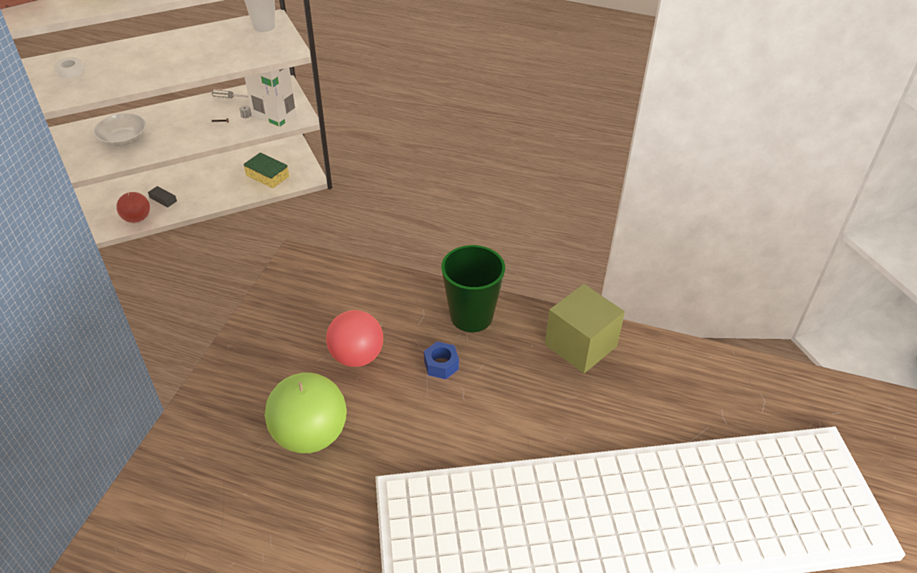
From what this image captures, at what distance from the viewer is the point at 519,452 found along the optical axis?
769 millimetres

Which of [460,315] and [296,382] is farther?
[460,315]

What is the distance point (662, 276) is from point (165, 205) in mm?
1264

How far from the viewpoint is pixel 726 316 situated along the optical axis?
180.8cm

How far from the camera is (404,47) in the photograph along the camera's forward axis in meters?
2.751

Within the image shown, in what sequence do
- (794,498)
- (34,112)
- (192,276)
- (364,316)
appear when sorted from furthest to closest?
(192,276)
(34,112)
(364,316)
(794,498)

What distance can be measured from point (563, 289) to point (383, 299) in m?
1.108

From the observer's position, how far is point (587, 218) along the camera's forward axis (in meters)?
2.148

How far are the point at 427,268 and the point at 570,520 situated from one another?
1339mm

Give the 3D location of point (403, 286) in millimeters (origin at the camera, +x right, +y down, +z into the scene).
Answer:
(-61, 0, 920)

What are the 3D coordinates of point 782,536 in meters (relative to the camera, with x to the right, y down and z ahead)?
(0.274, 0.212, 0.697)

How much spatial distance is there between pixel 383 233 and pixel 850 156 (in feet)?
3.568

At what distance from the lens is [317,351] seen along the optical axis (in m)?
0.852

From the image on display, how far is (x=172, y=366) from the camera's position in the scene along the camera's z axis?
5.859ft

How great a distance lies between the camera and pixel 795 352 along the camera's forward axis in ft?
6.016

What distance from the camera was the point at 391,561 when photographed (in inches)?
26.65

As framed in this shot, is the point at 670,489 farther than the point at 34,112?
No
